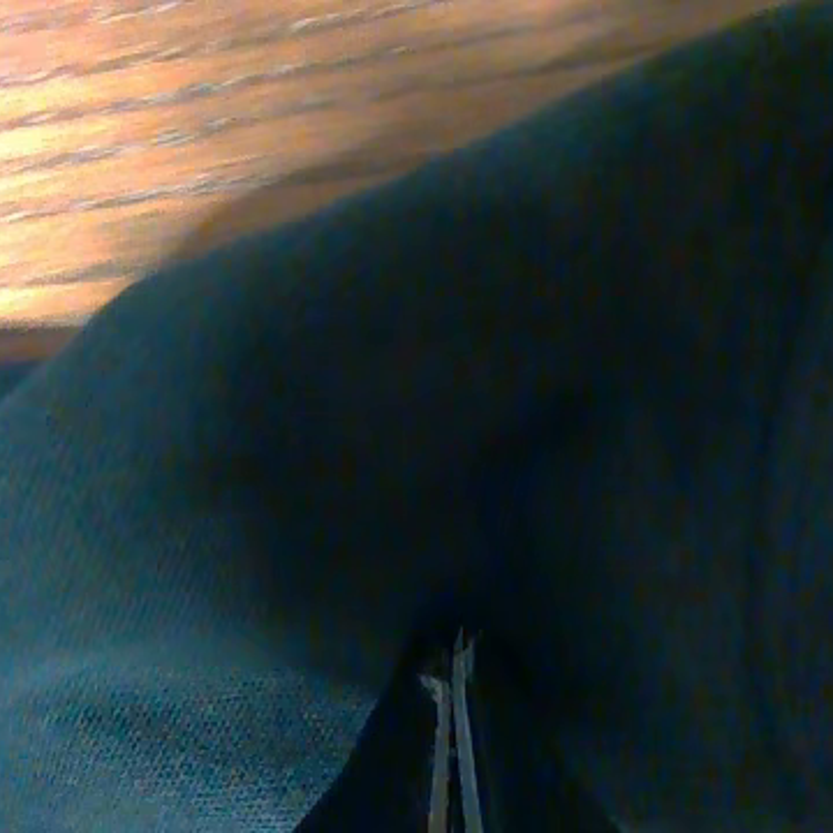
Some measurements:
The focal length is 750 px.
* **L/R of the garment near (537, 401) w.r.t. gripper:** Right.
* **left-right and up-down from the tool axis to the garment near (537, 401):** Right 1.1 centimeters, up 3.4 centimeters.
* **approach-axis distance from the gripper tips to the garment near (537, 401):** 1.3 centimeters.
